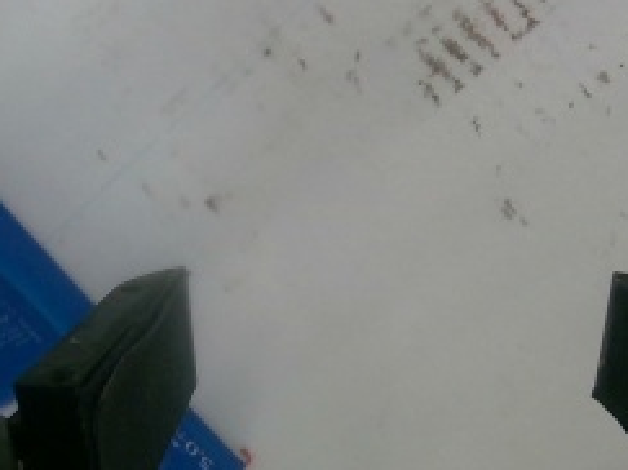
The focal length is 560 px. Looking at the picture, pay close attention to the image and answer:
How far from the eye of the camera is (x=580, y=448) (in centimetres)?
28.8

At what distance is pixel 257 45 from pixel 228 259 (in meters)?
0.103

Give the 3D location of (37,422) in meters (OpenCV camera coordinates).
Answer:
(-0.032, 0.022, 0.065)

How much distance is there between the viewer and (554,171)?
268 mm

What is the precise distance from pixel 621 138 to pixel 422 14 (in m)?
0.112

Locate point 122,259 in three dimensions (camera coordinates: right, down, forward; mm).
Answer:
(-95, 13, 284)

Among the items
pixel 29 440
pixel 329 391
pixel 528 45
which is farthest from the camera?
pixel 329 391

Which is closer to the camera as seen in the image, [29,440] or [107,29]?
[29,440]

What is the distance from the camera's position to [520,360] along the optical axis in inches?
11.11

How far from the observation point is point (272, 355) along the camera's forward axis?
11.31 inches

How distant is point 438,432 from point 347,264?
10.3 cm

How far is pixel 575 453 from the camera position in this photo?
0.288 m

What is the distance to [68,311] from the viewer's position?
26.3 cm

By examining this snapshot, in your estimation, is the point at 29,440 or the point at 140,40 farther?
the point at 140,40

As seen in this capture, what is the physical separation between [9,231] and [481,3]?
244mm

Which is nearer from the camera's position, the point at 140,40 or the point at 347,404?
the point at 140,40

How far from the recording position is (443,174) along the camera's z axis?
0.889 feet

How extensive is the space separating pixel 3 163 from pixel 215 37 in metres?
0.120

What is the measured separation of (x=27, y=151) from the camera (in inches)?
10.98

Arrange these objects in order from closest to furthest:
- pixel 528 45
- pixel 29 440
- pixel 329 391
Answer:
pixel 29 440 < pixel 528 45 < pixel 329 391

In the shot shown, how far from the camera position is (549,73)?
0.860 feet

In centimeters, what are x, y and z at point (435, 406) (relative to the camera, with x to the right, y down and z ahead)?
(6.4, 9.0, 28.8)
